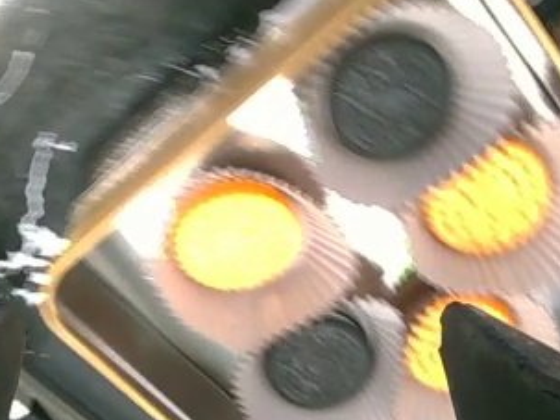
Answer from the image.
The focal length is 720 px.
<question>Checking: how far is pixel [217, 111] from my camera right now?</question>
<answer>Somewhere near 23.6 centimetres.</answer>
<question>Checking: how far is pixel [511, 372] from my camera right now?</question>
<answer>Somewhere near 11.5 centimetres.</answer>
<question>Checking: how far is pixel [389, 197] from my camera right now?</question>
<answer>Somewhere near 26.7 centimetres.</answer>
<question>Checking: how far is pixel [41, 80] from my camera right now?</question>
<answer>Somewhere near 26.5 centimetres.</answer>
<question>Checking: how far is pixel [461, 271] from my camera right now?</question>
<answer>Somewhere near 28.5 centimetres.</answer>
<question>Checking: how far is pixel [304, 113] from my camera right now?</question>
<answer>Somewhere near 25.7 centimetres.</answer>
